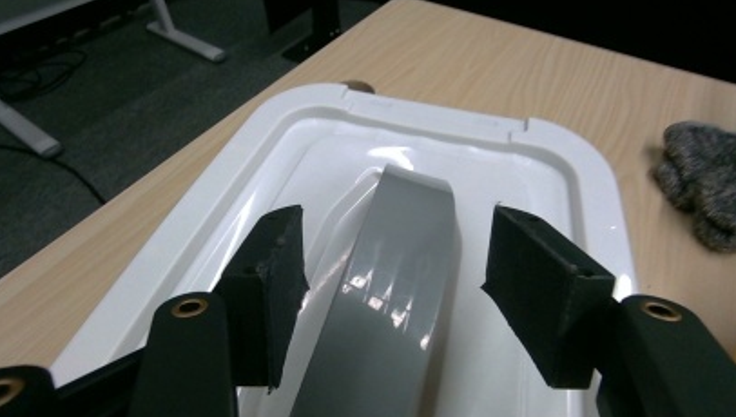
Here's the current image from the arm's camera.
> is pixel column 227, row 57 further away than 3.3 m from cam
nope
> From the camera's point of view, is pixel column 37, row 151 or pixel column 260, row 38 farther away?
pixel column 260, row 38
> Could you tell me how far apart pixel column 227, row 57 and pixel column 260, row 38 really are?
0.197 m
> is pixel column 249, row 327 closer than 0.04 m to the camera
nope
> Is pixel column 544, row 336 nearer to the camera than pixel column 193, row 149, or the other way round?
pixel column 544, row 336
